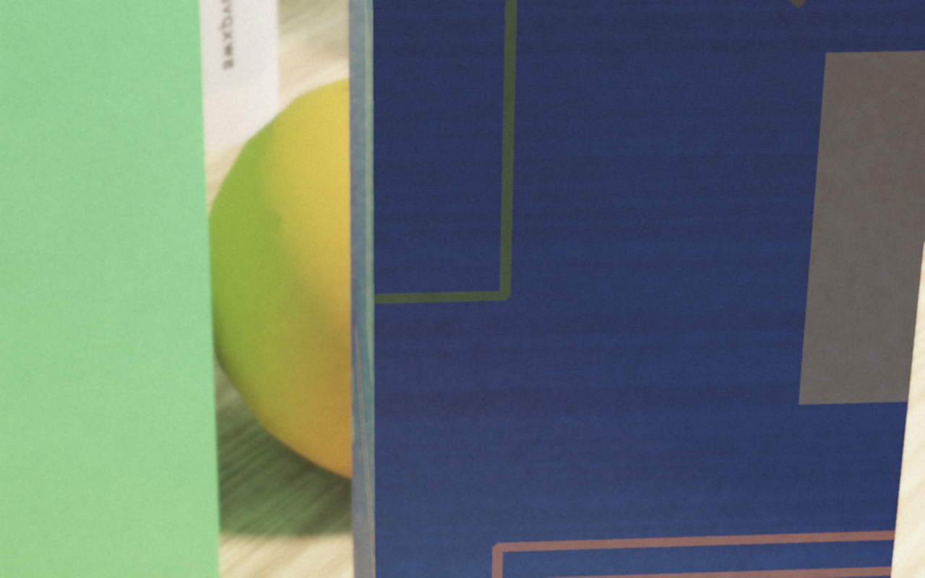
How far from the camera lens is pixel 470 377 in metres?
0.31

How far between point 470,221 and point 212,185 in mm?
364

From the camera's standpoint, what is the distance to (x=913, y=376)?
58.5 cm

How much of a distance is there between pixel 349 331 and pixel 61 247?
6.0 centimetres

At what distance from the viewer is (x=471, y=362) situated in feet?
1.02

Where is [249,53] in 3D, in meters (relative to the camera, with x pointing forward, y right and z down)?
(0.678, -0.052, -0.058)

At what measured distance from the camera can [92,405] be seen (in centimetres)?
48.0

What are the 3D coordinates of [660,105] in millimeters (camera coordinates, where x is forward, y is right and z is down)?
(300, 21, -20)

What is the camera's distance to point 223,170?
671 mm

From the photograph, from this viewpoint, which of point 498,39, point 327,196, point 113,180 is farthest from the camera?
point 327,196

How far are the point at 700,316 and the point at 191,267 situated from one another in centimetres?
17.8

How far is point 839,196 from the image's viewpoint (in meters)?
0.31

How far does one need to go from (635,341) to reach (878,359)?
28mm

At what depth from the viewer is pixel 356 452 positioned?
1.254ft

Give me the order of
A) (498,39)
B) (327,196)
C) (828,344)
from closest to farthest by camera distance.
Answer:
(498,39), (828,344), (327,196)

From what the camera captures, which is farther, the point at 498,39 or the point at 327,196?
the point at 327,196

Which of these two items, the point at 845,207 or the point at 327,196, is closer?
the point at 845,207

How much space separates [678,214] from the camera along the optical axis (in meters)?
0.31

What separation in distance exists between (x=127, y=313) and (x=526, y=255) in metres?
0.18

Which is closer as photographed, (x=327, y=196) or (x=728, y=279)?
(x=728, y=279)

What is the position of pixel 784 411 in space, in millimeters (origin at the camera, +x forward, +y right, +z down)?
(319, 37, 14)

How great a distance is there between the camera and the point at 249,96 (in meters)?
0.68
